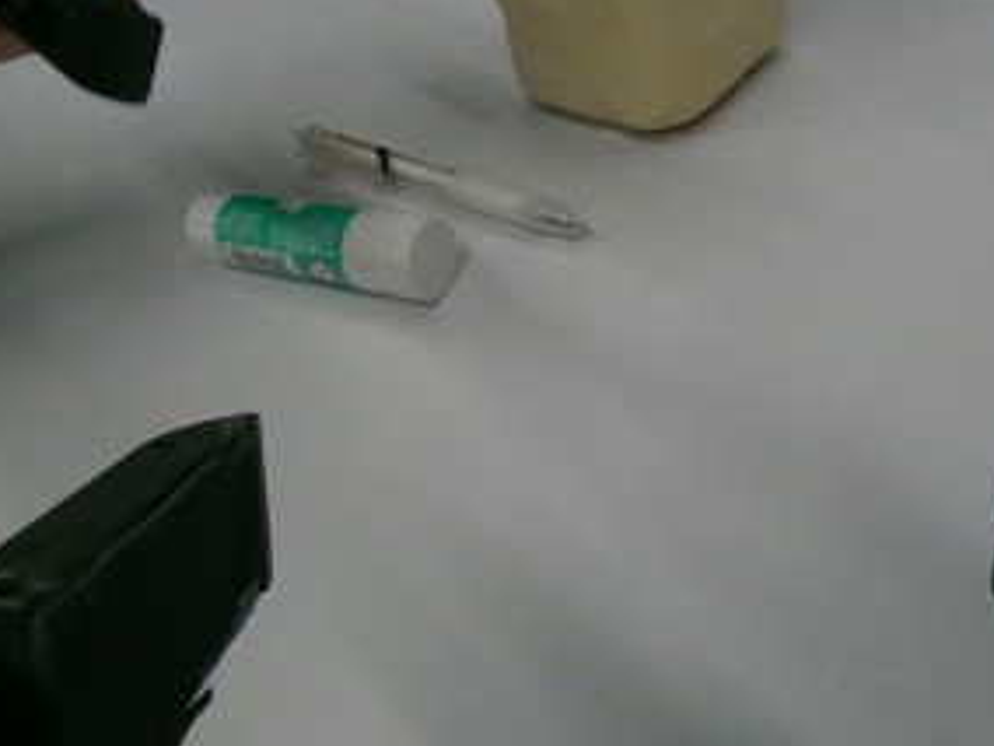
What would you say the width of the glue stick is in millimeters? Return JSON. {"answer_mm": 24}
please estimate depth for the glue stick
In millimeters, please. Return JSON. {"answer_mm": 228}
